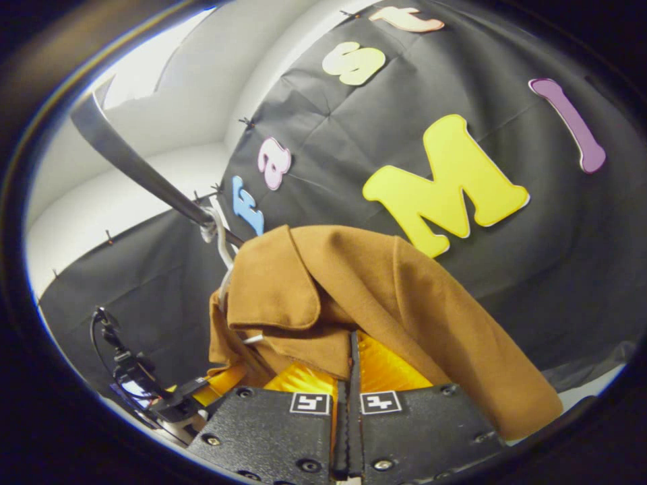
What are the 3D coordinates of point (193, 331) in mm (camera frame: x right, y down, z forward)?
(-819, 603, 1057)

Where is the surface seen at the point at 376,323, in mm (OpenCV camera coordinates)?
(30, 53, 114)

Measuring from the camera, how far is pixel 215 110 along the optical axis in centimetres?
155.0

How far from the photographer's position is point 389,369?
0.288ft

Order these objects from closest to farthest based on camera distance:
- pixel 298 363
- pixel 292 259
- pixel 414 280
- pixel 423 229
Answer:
pixel 298 363 → pixel 414 280 → pixel 292 259 → pixel 423 229

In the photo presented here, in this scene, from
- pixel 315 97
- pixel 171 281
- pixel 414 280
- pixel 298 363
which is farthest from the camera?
pixel 171 281

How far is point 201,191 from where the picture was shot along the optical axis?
1.321 meters

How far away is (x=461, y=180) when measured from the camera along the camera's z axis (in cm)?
39.7

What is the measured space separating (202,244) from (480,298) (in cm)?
130.1

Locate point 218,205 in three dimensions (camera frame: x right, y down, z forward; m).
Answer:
(-0.715, -0.282, 1.331)

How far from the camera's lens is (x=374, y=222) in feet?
1.985

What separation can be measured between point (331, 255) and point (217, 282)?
3.580ft

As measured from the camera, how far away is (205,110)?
4.857 feet

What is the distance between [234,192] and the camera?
44.48 inches

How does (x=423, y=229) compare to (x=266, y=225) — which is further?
(x=266, y=225)

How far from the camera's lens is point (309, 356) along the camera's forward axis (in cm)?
10.3

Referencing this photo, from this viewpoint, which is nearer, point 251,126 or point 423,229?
point 423,229

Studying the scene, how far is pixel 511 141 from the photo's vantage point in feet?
0.912

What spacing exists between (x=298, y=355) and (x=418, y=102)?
617 mm

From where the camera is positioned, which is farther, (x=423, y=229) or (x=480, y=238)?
(x=423, y=229)

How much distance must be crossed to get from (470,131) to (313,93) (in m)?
0.574

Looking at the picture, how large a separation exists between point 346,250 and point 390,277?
0.035m

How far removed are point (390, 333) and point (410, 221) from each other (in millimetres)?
472
